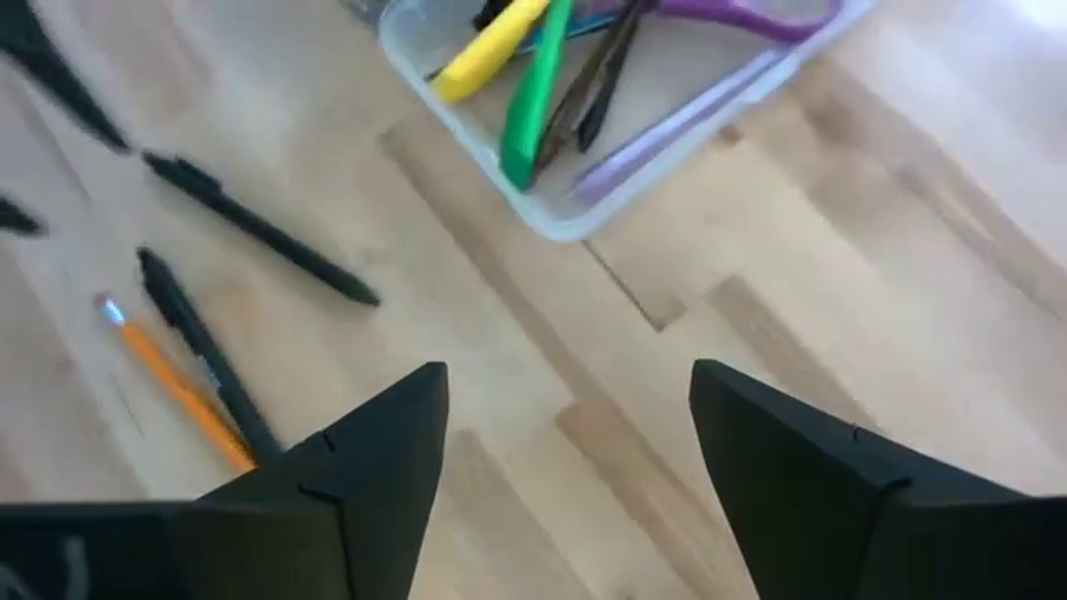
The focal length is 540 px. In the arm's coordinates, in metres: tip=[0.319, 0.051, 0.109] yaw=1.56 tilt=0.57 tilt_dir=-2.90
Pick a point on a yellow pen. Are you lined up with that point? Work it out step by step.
Yellow pen: pixel (485, 47)
Spot straight below the gripper: (603, 399)
Gap right in the image ≈ -0.046 m
Gap up in the image ≈ 0.150 m
Image right, in the arm's axes = (cos(yaw), sin(yaw)) = (cos(1.56), sin(1.56)) = (0.011, 1.000)
Image up, in the arm's axes = (-sin(yaw), cos(yaw)) = (-1.000, 0.011)
Move = gap right · image right + gap up · image up = -0.046 · (0.011, 1.000) + 0.150 · (-1.000, 0.011) = (-0.151, -0.044) m
New position = tip + move = (0.319, 0.051) + (-0.151, -0.044) = (0.168, 0.007) m
Distance to move = √((-0.151)² + (-0.044)²) = 0.157 m
Lined up (within 0.02 m)? 0.157 ≥ 0.02, so no
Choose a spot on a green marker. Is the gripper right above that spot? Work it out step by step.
Green marker: pixel (534, 92)
Spot straight below the gripper: (603, 399)
Gap right in the image ≈ -0.023 m
Gap up in the image ≈ 0.122 m
Image right, in the arm's axes = (cos(yaw), sin(yaw)) = (cos(1.56), sin(1.56)) = (0.011, 1.000)
Image up, in the arm's axes = (-sin(yaw), cos(yaw)) = (-1.000, 0.011)
Move = gap right · image right + gap up · image up = -0.023 · (0.011, 1.000) + 0.122 · (-1.000, 0.011) = (-0.122, -0.022) m
New position = tip + move = (0.319, 0.051) + (-0.122, -0.022) = (0.197, 0.029) m
Distance to move = √((-0.122)² + (-0.022)²) = 0.124 m
Lined up (within 0.02 m)? 0.124 ≥ 0.02, so no
